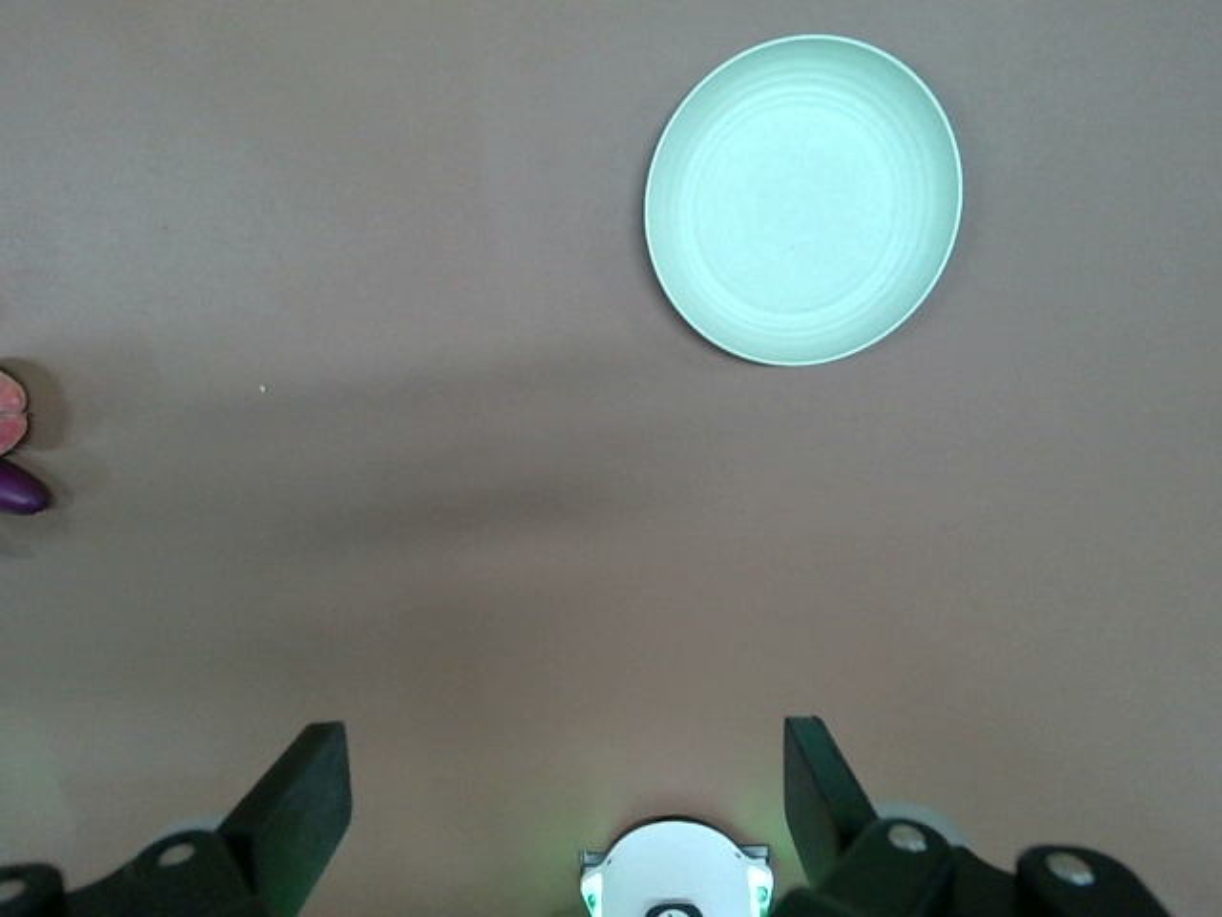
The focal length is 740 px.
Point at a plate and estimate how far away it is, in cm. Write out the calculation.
Pixel: (804, 190)
Edge pixels: (685, 319), (921, 82)
Span in pixels = √((921 - 685)² + (319 - 82)²) = 334 px
Physical span ≈ 22.8 cm
Distance from the camera = focal length · physical span / span in pixels = 740 · 22.8 / 334 = 50.5 cm
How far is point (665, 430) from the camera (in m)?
0.60
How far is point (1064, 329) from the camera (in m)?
0.56
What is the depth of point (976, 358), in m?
0.57
